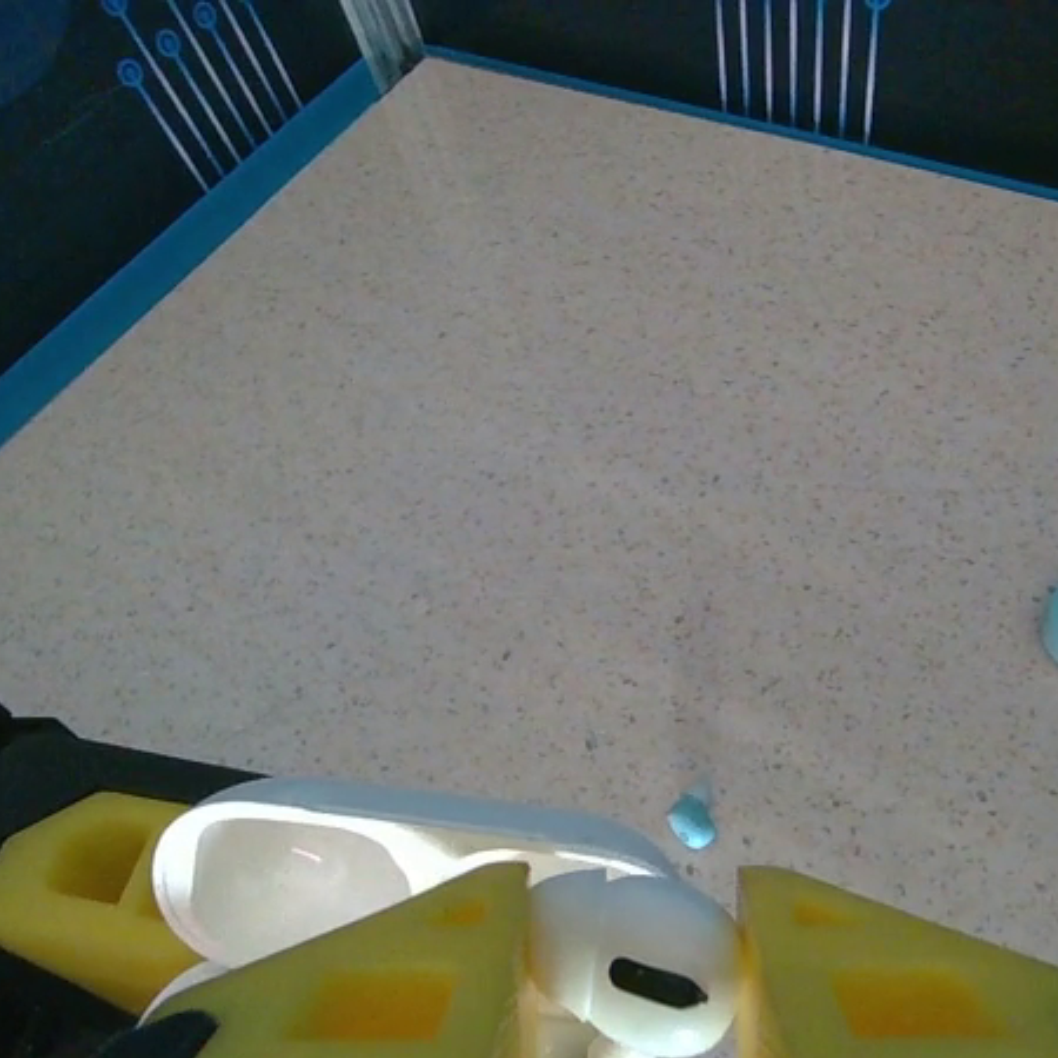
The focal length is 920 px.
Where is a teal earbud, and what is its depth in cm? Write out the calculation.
Position in the image: (692, 824)
Edge pixels: (686, 790), (695, 848)
Span in the image = sqrt((695 - 686)**2 + (848 - 790)**2) = 59 px
Real span ~ 2.4 cm
Depth = focal length * real span / span in the image = 920 * 2.4 / 59 = 37.4 cm
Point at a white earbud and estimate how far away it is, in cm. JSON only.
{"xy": [626, 941], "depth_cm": 8.3}
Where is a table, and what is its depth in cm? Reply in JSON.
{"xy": [645, 356], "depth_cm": 53.7}
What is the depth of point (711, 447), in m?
0.49
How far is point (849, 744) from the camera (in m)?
0.40
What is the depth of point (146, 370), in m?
0.61
